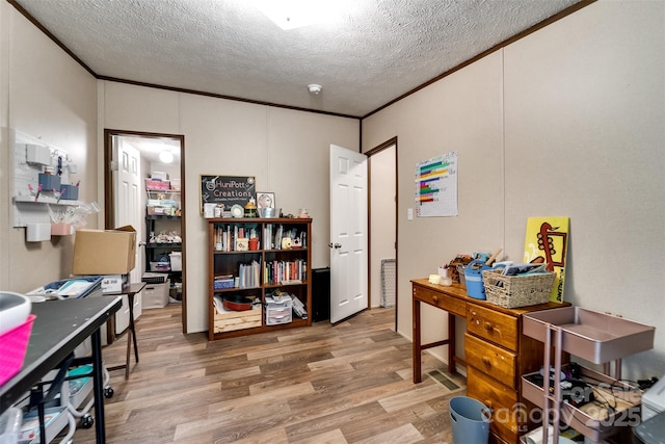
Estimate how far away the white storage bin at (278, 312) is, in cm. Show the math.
Edges: (281, 294), (281, 324)
True span ~ 32.9 cm
Span in the image = 324 - 294 = 30 px
Focal length ~ 290 px
Distance = focal length * true span / span in the image = 290 * 32.9 / 30 = 318.0 cm
